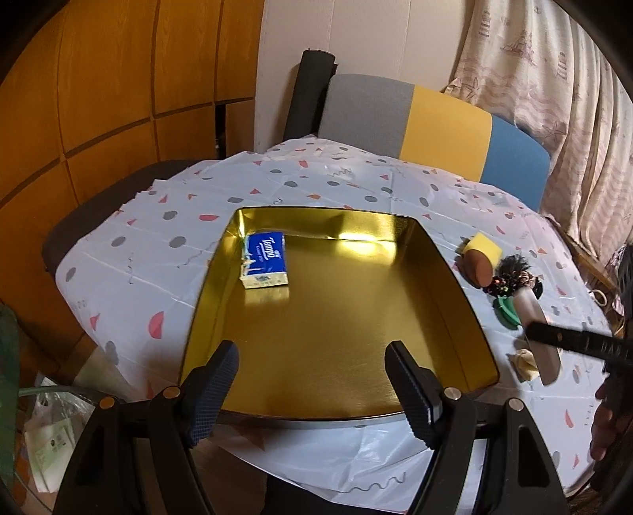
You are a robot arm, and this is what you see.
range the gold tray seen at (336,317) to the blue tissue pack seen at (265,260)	105mm.
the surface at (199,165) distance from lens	603mm.
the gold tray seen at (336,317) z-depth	269mm.
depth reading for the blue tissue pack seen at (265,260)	281mm.
